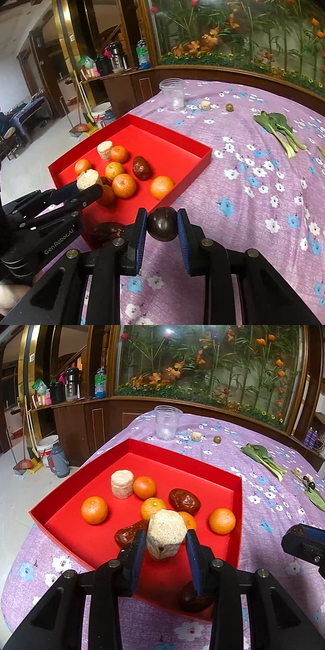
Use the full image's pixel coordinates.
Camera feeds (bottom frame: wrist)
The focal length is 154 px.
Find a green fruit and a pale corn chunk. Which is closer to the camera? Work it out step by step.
Green fruit: pixel (217, 440), depth ≈ 44.0 cm
Pale corn chunk: pixel (123, 484), depth ≈ 19.7 cm
Compare the depths: 19.7 < 44.0
Closer to the camera: pale corn chunk
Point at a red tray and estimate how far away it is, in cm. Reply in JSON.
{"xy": [141, 445], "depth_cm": 29.2}
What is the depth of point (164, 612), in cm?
11.7
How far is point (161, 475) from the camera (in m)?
0.270
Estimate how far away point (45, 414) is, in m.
1.281
